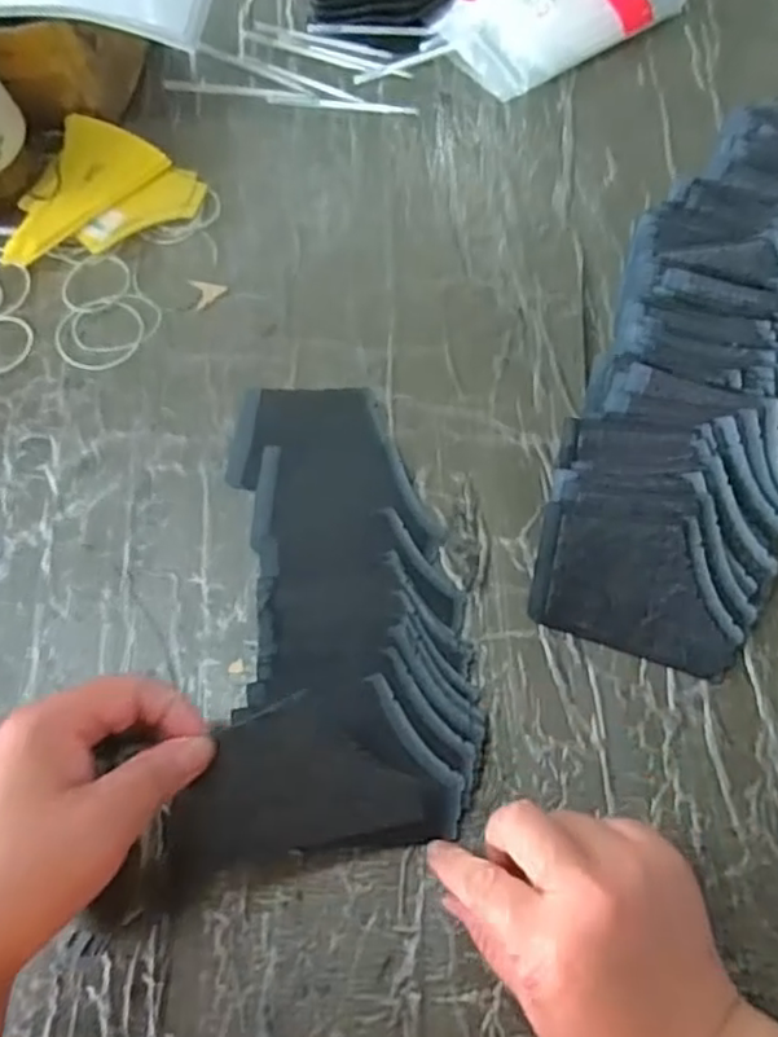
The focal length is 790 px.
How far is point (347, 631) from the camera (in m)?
0.405
